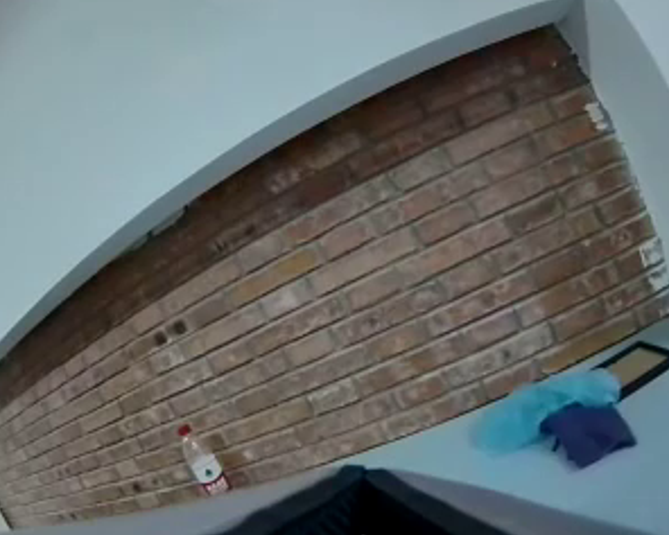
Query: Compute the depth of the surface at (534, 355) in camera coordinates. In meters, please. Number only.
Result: 0.619
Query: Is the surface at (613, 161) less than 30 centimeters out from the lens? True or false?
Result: false
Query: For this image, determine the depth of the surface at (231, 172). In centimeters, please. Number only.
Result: 68.2
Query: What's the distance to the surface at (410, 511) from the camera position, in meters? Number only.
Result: 0.071
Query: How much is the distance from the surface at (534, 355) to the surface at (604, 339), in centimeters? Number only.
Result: 16.1
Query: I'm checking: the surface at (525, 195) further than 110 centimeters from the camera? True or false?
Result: false
